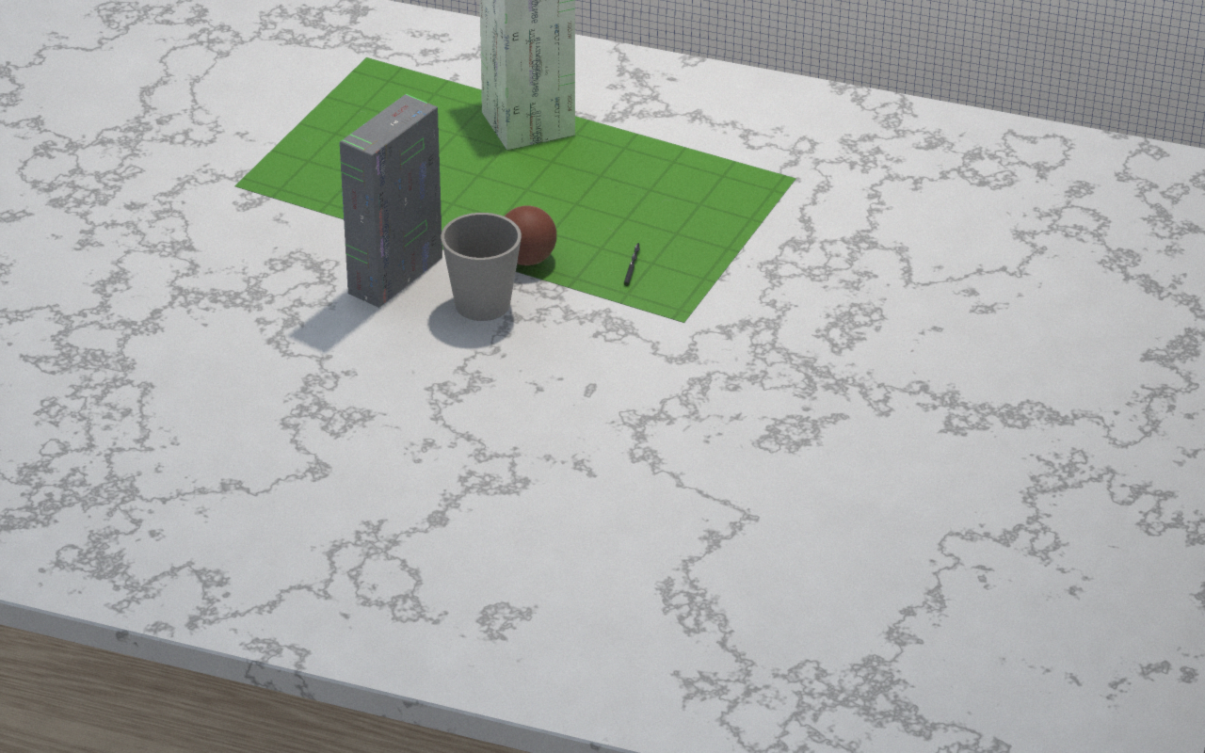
**Which is nearer to the camera, would you say: the cup at column 481, row 264 or the spot at pixel column 1148, row 25?
a: the cup at column 481, row 264 b: the spot at pixel column 1148, row 25**
a

**How much distance lies between the box at column 392, row 200 and the cup at column 481, row 264, point to point?
a: 0.18 meters b: 0.06 meters c: 0.33 meters d: 0.10 meters**
d

**depth from camera for the spot at pixel column 464, row 305
a: 2.85 meters b: 6.09 meters**
a

**How far off is the box at column 392, row 200 from whoever took this picture?
a: 1.29 meters b: 2.82 meters**
b

